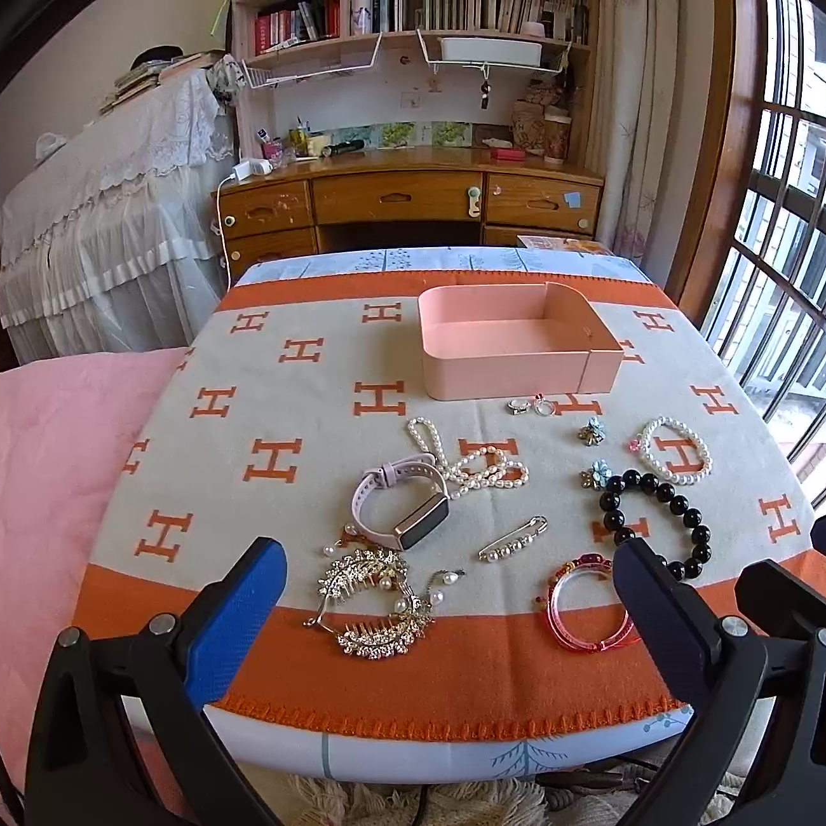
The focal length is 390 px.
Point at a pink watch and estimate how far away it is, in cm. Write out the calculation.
Position in the image: (383, 477)
Endpoints: (355, 523), (446, 485)
Size in pixels = √((446 - 355)² + (523 - 485)²) = 99 px
Actual size ≈ 7.0 cm
Depth = focal length · actual size / size in pixels = 390 · 7.0 / 99 = 27.6 cm
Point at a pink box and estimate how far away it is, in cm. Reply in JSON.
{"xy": [492, 339], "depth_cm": 40.5}
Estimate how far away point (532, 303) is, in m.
0.417
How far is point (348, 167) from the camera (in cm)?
90.2
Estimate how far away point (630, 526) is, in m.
0.257
